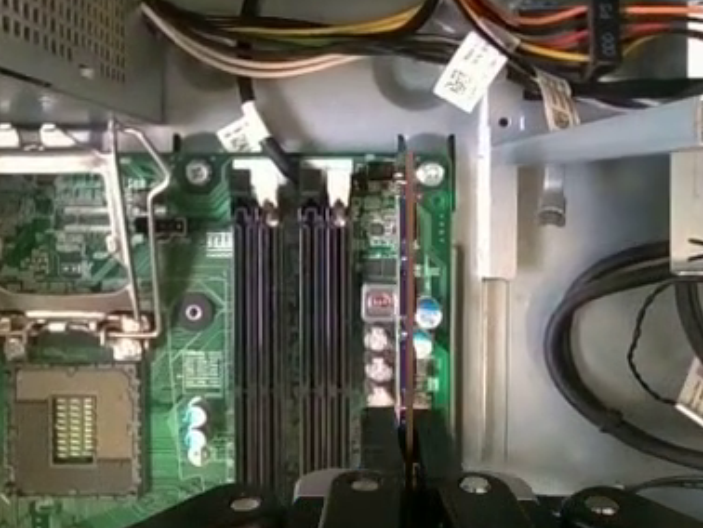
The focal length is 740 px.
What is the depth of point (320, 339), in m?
0.223
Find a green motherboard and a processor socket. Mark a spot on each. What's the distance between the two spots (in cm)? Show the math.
Green motherboard: pixel (196, 242), depth: about 22.8 cm
Processor socket: pixel (75, 426), depth: about 22.8 cm
Difference in the image plane: about 6.9 cm
Depth difference = 22.8 - 22.8 = 0.0 cm
Straight-line distance = sqrt(difference in the image plane^2 + depth difference^2) = sqrt(6.9^2 + 0.0^2) = 6.9 cm
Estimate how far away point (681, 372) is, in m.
0.245
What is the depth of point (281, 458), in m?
0.225
